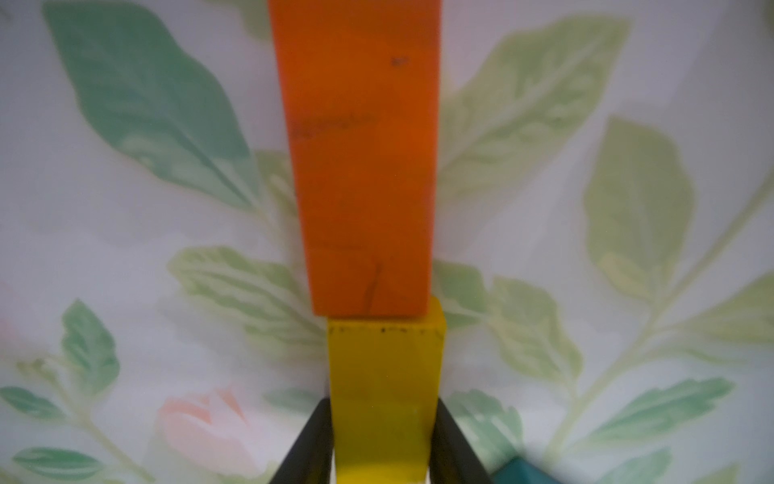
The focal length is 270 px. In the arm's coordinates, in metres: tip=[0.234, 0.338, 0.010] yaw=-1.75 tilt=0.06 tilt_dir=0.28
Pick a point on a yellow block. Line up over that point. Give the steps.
Yellow block: at (385, 378)
Going straight down, the gripper lands at: (383, 402)
Gap right in the picture ≈ 0.001 m
Gap up in the picture ≈ 0.026 m
Picture right, in the arm's axes = (cos(yaw), sin(yaw)) = (cos(-1.75), sin(-1.75)) = (-0.178, -0.984)
Picture up, in the arm's axes = (-sin(yaw), cos(yaw)) = (0.984, -0.178)
Move = gap right · picture right + gap up · picture up = 0.001 · (-0.178, -0.984) + 0.026 · (0.984, -0.178) = (0.025, -0.006) m
New position = tip + move = (0.234, 0.338) + (0.025, -0.006) = (0.259, 0.332) m
Distance to move = √(0.025² + (-0.006)²) = 0.026 m
Lined up already (within 0.02 m)? 0.026 ≥ 0.02, so no
